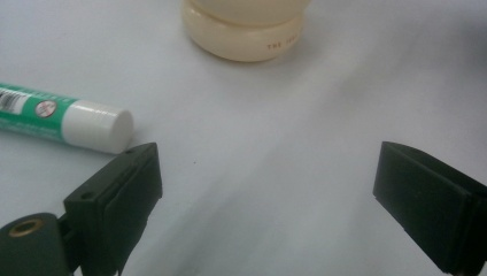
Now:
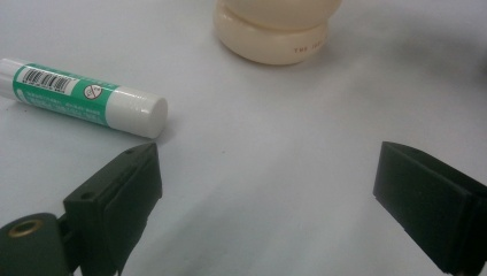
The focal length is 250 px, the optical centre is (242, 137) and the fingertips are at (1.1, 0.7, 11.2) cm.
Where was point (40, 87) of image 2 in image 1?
out of view
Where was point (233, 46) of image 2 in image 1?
[204, 43]
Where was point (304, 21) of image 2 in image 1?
[276, 16]
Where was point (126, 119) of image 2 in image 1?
[86, 135]
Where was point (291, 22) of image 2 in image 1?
[262, 18]
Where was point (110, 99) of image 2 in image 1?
[66, 115]
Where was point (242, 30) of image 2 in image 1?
[213, 27]
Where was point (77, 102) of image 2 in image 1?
[29, 121]
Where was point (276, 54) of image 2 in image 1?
[249, 51]
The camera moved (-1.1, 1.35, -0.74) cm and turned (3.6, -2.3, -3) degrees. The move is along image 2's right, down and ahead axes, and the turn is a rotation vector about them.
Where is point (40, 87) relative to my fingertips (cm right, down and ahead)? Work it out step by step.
In image 1: out of view, so can't triangulate
Depth by eye ≈ 13.8 cm
Right of the camera ≈ -11.3 cm
Down from the camera ≈ -2.8 cm
From the fingertips = (right, down, depth) - fingertips = (-11.3, -2.8, 13.8) - (1.1, 0.7, 11.2) = (-12.4, -3.5, 2.6) cm
Would closing now pinch that exact spot? no
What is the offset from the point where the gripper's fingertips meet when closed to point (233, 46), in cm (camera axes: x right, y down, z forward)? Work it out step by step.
In image 1: (204, 43)
Lens distortion: small
Without the rotation = (204, 43) rotated by (-3.6, 2.3, 3) degrees = (219, 59)
Disparity in x = 219 - 233 = -14 px
Pixels from centre = 219 - 242 = -23 px
Depth = (focal length · move right - pixels from centre · move ahead) / disparity = (250 · (-1.1) - (-23) · (-0.74)) / (-14) = (-275 - 17.02) / (-14) = -292.02 / (-14) = 20.9 cm
Right of the camera = (x - centre x) · depth / focal length = (233 - 242) · 20.9 / 250 = -0.8 cm
Down from the camera = (y - centre y) · depth / focal length = (46 - 137) · 20.9 / 250 = -7.6 cm
From the fingertips = (right, down, depth) - fingertips = (-0.8, -7.6, 20.9) - (1.1, 0.7, 11.2) = (-1.9, -8.3, 9.7) cm
Would closing now pinch that exact spot? no
